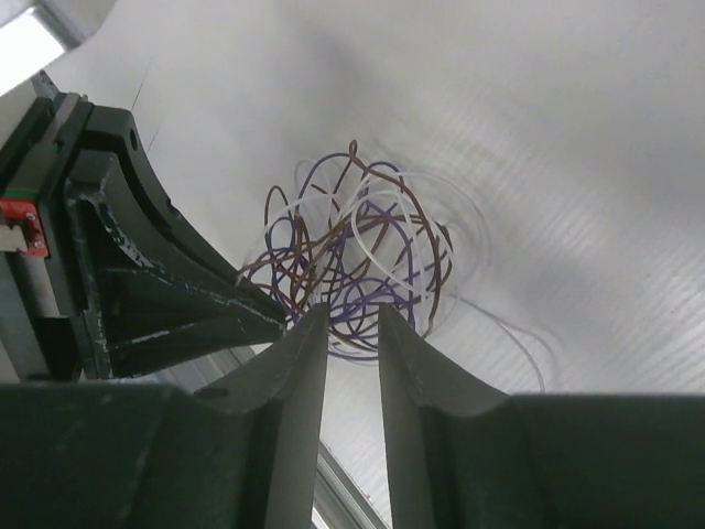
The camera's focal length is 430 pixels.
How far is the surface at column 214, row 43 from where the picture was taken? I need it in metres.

0.301 m

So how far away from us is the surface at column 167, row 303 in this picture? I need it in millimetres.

175 mm

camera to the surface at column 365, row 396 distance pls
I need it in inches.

10.1 in

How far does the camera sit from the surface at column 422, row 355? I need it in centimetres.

9.9 cm

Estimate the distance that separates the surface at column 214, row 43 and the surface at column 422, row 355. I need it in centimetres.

29.4 cm

